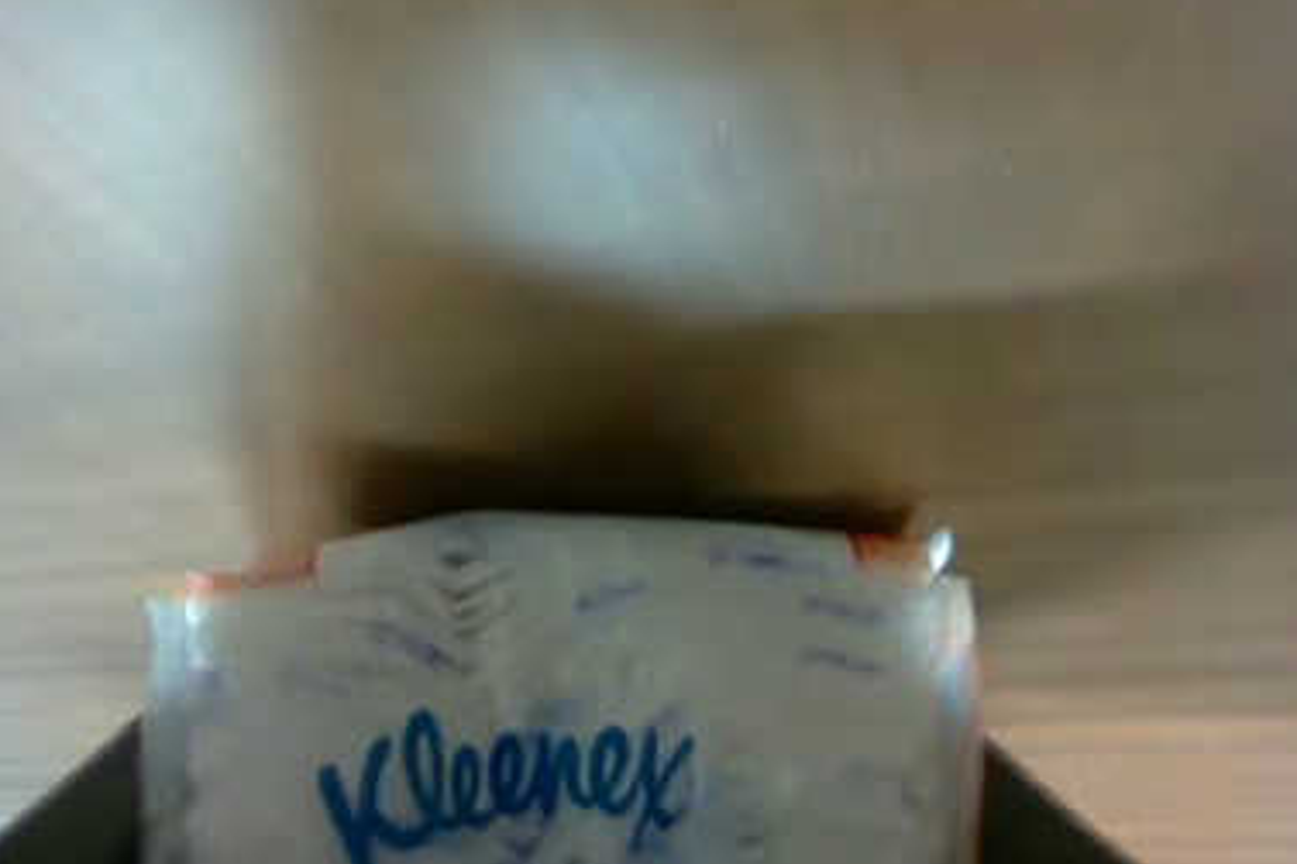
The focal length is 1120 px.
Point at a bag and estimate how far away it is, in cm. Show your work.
Pixel: (507, 700)
Endpoints: (149, 702), (971, 702)
Span in pixels = 971 - 149 = 822 px
Physical span ~ 4.7 cm
Distance from the camera = focal length * physical span / span in pixels = 1120 * 4.7 / 822 = 6.4 cm
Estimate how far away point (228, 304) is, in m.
0.067
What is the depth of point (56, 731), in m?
0.133
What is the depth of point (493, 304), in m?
0.064
